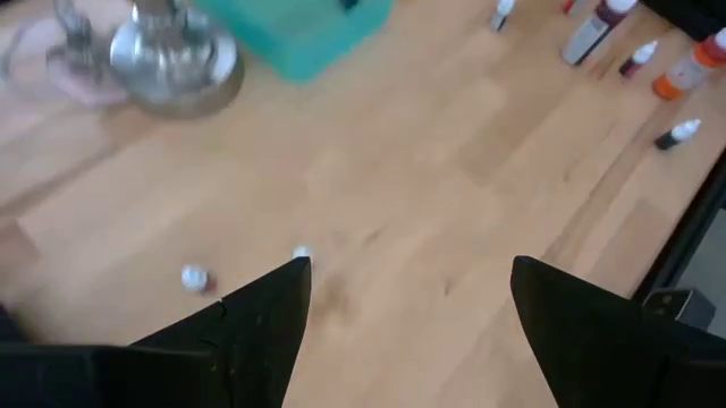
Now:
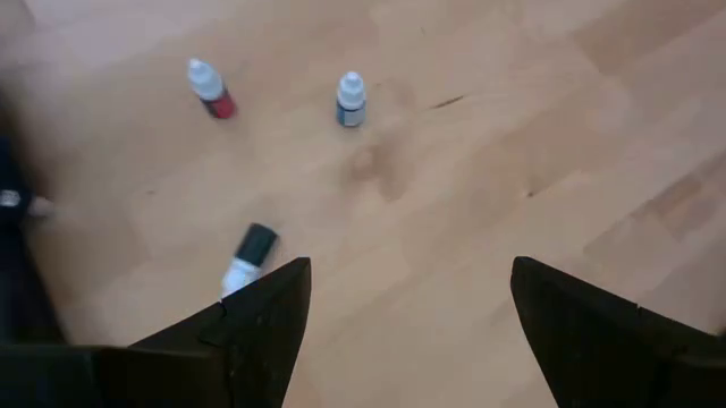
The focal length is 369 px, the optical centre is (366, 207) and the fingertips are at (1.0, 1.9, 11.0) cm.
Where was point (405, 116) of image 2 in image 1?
[344, 254]
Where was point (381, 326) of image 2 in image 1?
out of view
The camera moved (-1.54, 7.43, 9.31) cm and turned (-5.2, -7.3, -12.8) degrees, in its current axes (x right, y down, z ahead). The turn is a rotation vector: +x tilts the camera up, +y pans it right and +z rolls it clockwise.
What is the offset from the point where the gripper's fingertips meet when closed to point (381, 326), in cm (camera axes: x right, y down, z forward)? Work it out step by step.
In image 1: out of view, so can't triangulate
Depth ~ 22.5 cm
Right of the camera = (x - centre x) * depth / focal length = (381 - 366) * 22.5 / 369 = 0.9 cm
Down from the camera = (y - centre y) * depth / focal length = (326 - 207) * 22.5 / 369 = 7.3 cm
From the fingertips = (right, down, depth) - fingertips = (0.9, 7.3, 22.5) - (1.0, 1.9, 11.0) = (-0.1, 5.4, 11.5) cm
Between the fingers? no
